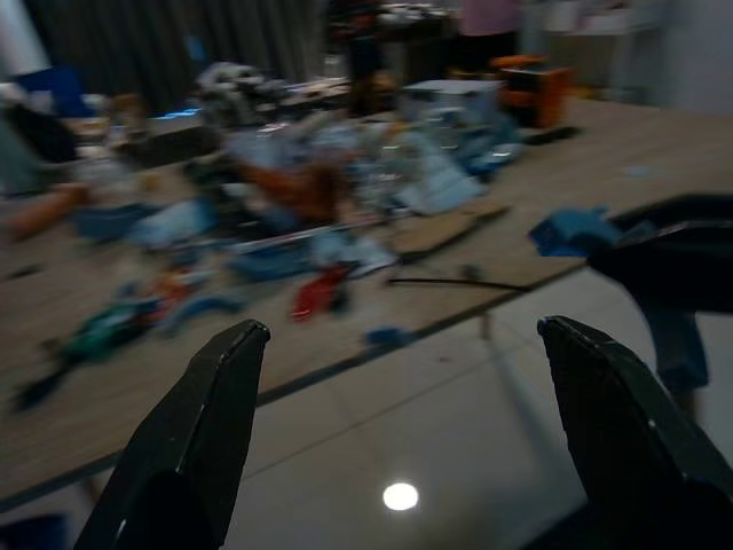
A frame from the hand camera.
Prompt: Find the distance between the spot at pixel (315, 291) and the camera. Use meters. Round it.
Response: 0.36 m from the camera.

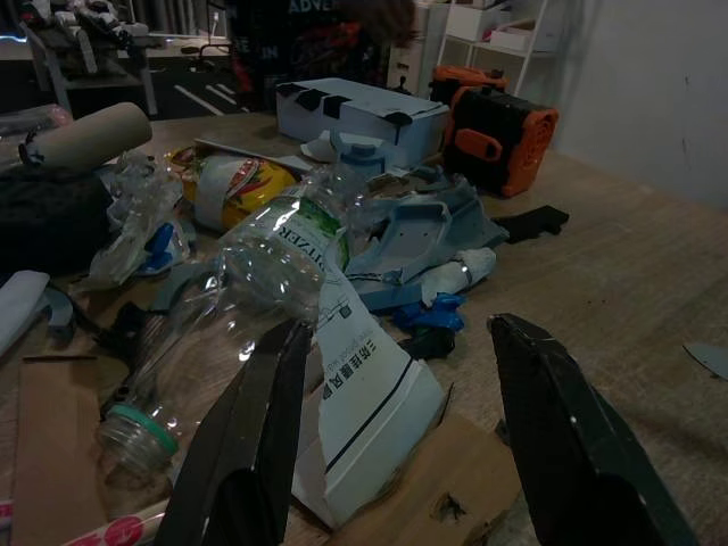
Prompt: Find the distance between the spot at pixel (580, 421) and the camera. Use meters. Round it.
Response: 0.07 m from the camera.

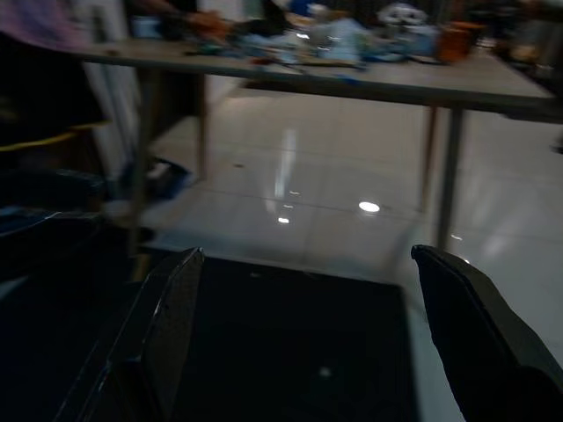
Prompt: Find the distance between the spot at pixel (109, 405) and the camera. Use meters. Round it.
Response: 0.06 m from the camera.

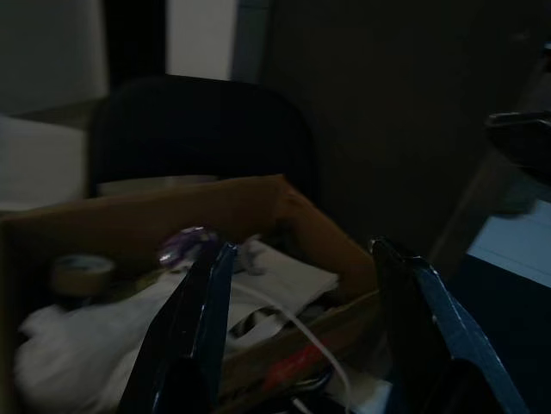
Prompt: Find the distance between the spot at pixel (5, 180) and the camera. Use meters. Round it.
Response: 0.83 m from the camera.

